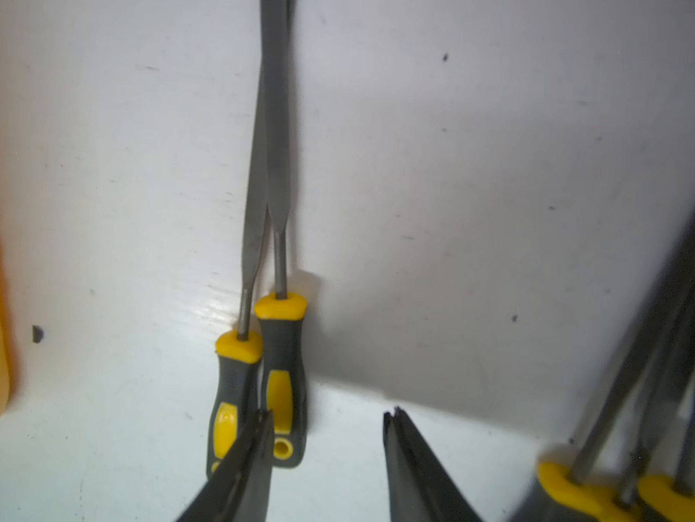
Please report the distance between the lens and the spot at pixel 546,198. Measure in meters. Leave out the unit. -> 0.087
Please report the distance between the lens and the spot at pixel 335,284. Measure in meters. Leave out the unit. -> 0.099
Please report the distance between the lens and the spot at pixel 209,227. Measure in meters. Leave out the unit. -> 0.098
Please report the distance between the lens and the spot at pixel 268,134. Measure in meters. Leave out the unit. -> 0.088
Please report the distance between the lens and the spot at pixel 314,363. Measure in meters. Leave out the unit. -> 0.108
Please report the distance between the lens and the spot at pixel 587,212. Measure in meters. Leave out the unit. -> 0.087
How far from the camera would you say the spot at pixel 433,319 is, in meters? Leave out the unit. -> 0.099
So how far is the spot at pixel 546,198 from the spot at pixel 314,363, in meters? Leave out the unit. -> 0.088
